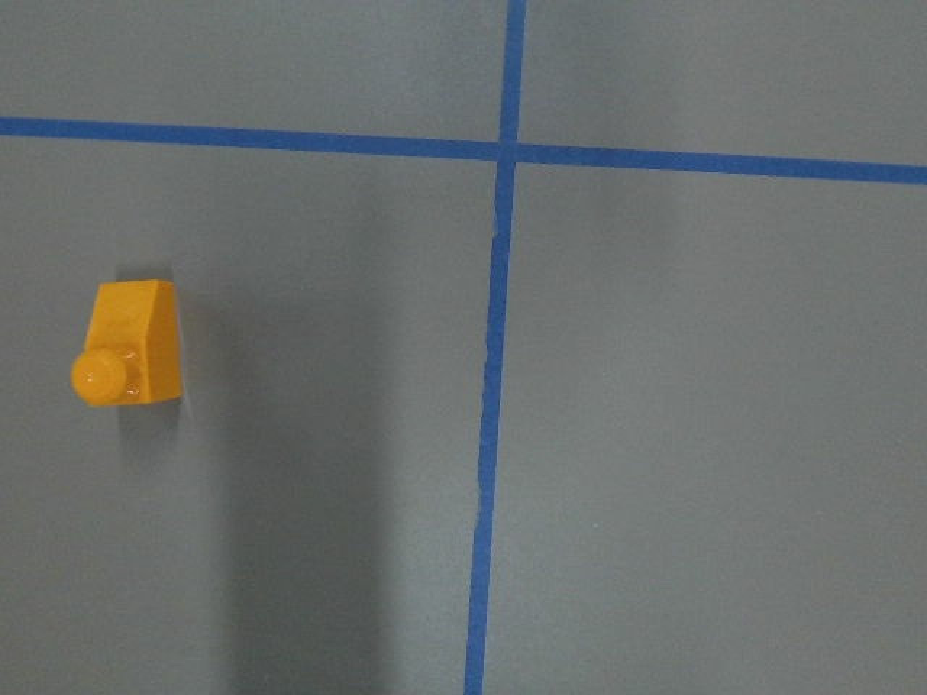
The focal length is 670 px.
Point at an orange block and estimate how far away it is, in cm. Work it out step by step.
Pixel: (126, 365)
Edge pixels: (85, 345), (177, 340)
Apparent span = √((177 − 85)² + (345 − 340)²) = 92 px
True span ≈ 4.4 cm
Depth = focal length × true span / apparent span = 670 × 4.4 / 92 = 32.0 cm
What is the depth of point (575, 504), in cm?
36.8
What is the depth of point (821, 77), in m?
0.359
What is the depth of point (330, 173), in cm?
36.3
